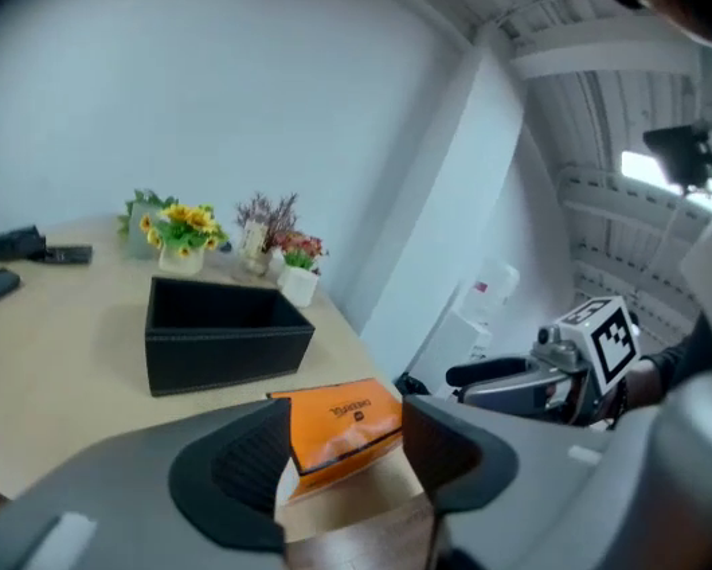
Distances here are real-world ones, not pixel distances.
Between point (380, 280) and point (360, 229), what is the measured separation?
0.320 metres

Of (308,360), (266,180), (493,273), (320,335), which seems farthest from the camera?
(493,273)

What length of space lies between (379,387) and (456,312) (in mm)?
1367

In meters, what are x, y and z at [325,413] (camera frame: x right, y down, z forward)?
(-0.028, 0.118, 0.164)

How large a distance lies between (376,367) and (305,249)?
0.392 m

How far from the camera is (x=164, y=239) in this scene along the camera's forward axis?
13.17 inches

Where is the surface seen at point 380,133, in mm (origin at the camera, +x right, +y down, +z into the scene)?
(141, -839, 997)

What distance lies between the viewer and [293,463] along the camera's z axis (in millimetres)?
108

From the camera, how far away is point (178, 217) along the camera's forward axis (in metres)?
0.353

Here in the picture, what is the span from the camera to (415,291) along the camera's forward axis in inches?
43.51

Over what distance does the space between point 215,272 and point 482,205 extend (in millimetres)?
1398

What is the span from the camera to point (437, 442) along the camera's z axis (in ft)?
0.195

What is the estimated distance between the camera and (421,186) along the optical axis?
1.007m

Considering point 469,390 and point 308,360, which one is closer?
point 469,390

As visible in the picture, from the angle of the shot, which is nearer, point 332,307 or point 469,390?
point 469,390

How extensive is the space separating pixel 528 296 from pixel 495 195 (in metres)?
1.975

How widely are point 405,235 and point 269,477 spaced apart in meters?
1.047

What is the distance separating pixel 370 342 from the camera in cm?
111.1

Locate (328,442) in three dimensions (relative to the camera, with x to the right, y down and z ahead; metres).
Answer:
(-0.022, 0.127, 0.135)

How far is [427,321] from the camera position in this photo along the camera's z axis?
123.9 centimetres

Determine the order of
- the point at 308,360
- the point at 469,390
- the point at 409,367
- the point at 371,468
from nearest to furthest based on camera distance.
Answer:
the point at 469,390
the point at 371,468
the point at 308,360
the point at 409,367

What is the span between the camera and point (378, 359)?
1.194m
